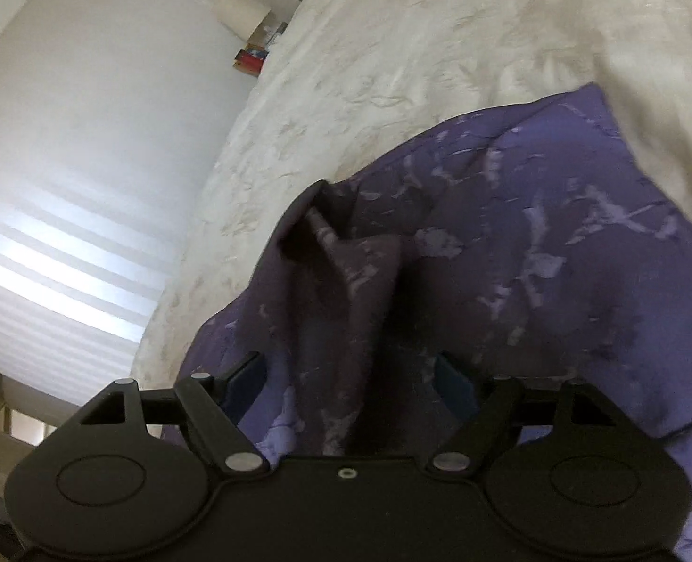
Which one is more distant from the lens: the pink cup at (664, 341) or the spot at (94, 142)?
Not visible
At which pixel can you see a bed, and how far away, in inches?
(345, 86), 13.8 in
